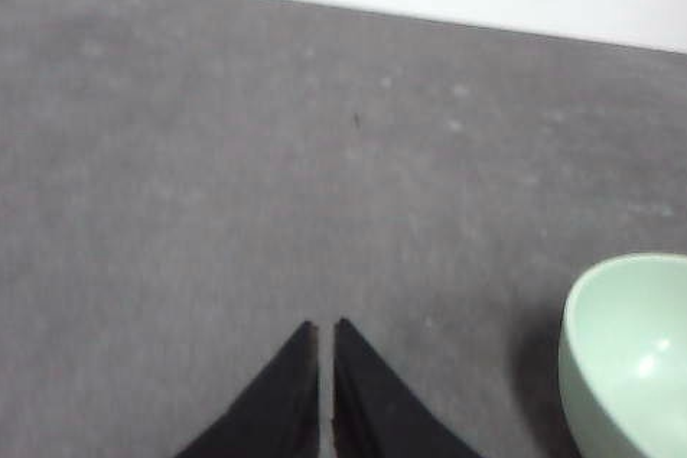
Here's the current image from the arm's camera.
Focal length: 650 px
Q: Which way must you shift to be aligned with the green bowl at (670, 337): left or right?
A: Right.
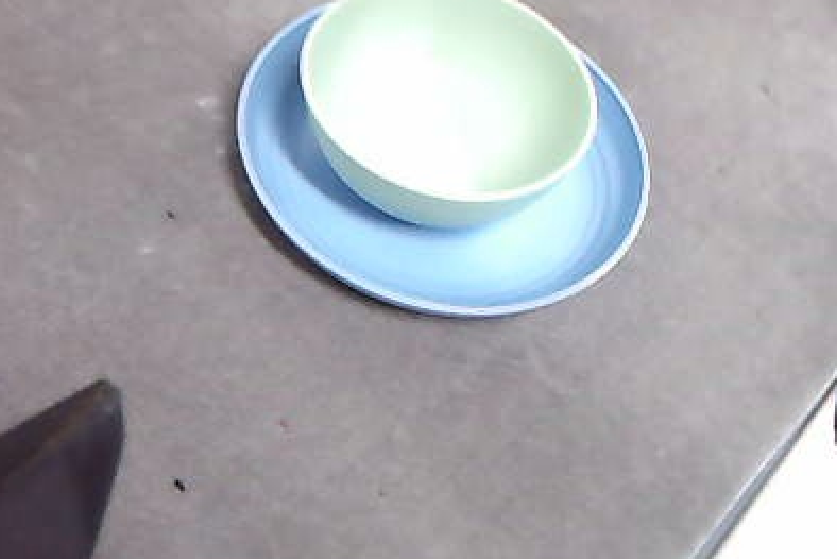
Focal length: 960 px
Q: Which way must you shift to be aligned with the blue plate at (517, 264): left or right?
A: Right.
